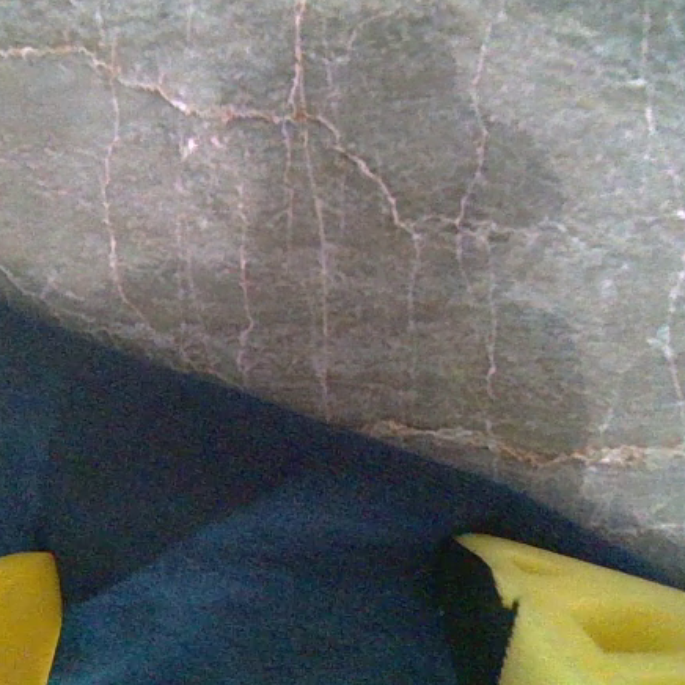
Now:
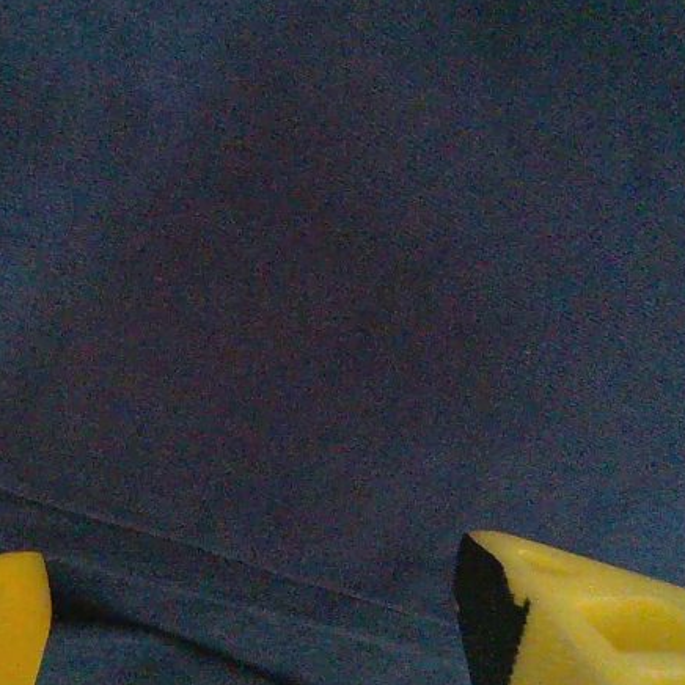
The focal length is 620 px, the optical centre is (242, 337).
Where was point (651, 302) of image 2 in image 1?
out of view
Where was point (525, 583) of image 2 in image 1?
on the gripper
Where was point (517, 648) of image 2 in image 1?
on the gripper
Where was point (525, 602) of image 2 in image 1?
on the gripper
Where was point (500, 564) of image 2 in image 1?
on the gripper
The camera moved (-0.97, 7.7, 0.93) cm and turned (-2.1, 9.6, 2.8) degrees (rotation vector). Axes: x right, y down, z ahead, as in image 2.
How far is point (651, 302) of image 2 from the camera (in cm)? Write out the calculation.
Match in image 1: out of view, so can't triangulate
Depth ≈ 10.7 cm
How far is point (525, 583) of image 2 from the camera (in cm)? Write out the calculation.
Match in image 1: it moves with the camera, so can't triangulate
Depth ≈ 7.2 cm
